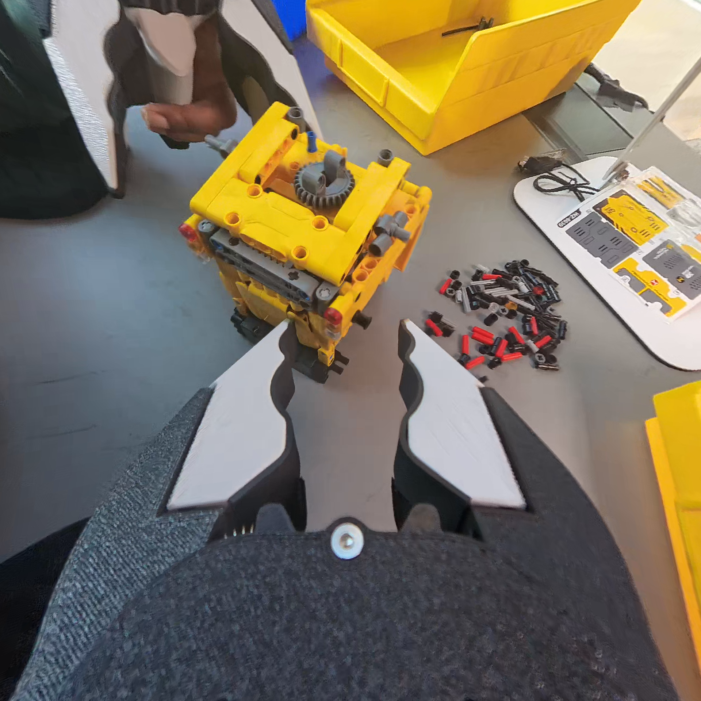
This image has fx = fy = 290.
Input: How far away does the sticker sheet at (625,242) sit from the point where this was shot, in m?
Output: 0.267
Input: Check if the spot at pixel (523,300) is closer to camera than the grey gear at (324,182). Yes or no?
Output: No.
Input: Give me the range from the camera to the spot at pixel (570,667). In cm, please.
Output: 3.9
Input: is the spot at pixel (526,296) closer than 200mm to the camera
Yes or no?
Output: No.
